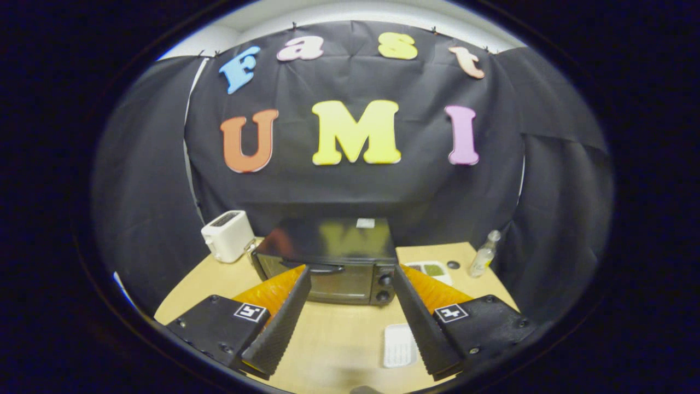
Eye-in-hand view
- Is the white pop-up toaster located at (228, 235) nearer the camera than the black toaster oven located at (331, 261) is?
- no
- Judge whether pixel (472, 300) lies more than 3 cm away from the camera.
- yes
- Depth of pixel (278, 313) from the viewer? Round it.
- 7 cm
